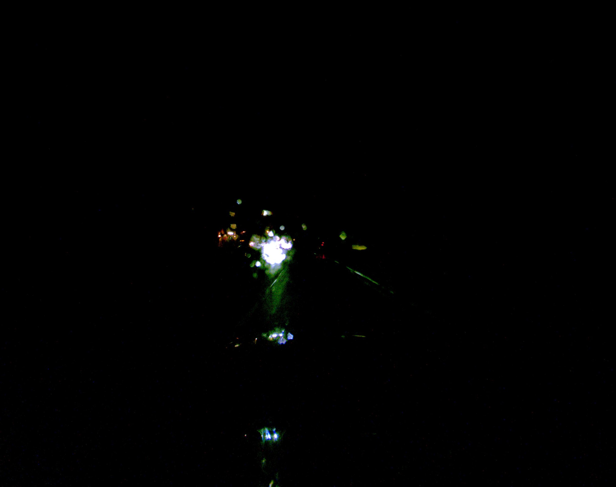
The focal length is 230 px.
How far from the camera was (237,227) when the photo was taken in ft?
227

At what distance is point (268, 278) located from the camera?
1025cm

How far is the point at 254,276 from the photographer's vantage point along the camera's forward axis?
11.2 metres

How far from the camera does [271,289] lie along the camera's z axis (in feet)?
25.4

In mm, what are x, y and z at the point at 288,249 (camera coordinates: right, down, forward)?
(-8131, 2255, 77178)

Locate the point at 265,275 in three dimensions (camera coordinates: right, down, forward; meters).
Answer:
(-2.31, 1.60, 11.41)

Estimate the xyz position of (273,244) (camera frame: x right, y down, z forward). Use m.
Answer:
(-10.28, 0.67, 60.46)

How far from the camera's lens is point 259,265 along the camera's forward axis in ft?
55.0

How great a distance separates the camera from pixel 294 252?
7739cm

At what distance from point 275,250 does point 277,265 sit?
43462mm

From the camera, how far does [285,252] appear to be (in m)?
77.0

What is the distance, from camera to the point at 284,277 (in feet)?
34.7

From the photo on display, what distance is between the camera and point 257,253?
3262cm

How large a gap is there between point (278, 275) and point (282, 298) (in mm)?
4491
